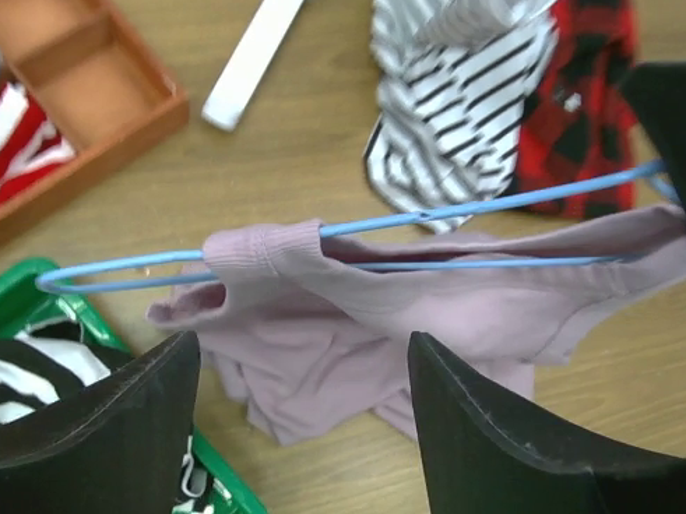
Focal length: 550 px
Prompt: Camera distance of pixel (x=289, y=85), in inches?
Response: 19.3 in

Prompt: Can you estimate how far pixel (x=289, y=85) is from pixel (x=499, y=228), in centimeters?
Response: 23.4 cm

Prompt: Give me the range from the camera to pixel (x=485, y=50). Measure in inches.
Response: 18.9 in

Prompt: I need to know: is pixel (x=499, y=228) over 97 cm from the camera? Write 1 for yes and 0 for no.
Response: 0

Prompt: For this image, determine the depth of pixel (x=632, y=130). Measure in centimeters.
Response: 58.3 cm

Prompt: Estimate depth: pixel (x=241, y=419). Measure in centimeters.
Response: 42.6 cm

